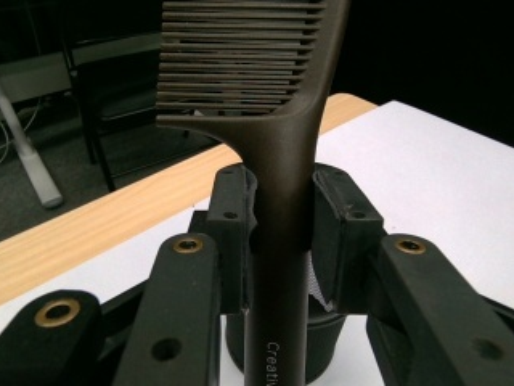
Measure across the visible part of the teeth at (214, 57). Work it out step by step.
Real size: about 4.2 cm
Edges: (161, 57), (310, 57)
Apparent size = 310 - 161 = 149 px
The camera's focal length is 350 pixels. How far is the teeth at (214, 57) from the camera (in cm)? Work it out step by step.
Depth = focal length * real size / apparent size = 350 * 4.2 / 149 = 9.9 cm
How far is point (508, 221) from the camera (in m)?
0.371
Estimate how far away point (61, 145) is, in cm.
156.9
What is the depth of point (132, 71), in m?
1.152
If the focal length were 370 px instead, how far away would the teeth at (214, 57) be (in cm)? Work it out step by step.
Depth = focal length * real size / apparent size = 370 * 4.2 / 149 = 10.4 cm
